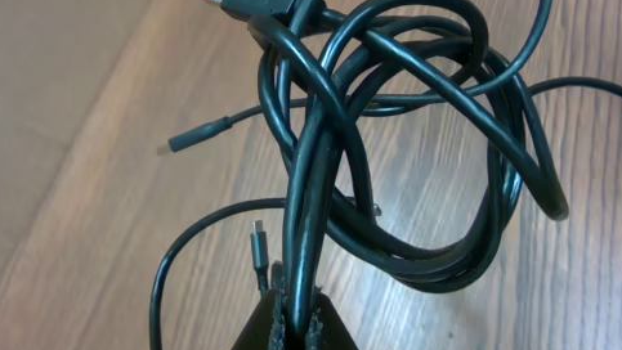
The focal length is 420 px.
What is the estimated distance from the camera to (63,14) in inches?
20.18

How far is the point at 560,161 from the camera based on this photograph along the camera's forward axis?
350mm

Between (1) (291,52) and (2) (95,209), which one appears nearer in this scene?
(1) (291,52)

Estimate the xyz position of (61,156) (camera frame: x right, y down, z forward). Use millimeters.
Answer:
(-336, -25, 553)

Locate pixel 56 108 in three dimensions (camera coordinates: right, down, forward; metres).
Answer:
(-0.332, -0.086, 0.532)

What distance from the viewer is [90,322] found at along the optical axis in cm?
45.1

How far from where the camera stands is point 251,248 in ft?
1.345

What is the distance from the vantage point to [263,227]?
0.420 meters

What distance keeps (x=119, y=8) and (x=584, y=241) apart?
613 mm

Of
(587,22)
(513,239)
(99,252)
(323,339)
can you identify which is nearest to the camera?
(323,339)

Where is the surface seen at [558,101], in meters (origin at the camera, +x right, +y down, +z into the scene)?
(0.216, -0.065, 0.367)

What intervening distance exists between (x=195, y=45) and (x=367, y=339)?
41.6 centimetres

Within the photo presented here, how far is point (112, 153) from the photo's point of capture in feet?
1.731

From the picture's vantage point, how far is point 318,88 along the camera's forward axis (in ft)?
0.312

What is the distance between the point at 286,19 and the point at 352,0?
0.398 m

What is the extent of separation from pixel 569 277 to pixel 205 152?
14.52 inches

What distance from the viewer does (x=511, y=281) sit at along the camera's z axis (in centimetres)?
33.3

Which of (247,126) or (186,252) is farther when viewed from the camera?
(247,126)

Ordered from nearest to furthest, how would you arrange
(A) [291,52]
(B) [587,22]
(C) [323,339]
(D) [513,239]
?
(C) [323,339] → (A) [291,52] → (D) [513,239] → (B) [587,22]

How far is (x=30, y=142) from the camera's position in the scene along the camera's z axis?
1.689 feet

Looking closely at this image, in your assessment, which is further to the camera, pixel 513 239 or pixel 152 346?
pixel 152 346

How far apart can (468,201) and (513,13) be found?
0.199 m

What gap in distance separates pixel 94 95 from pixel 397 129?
426 millimetres
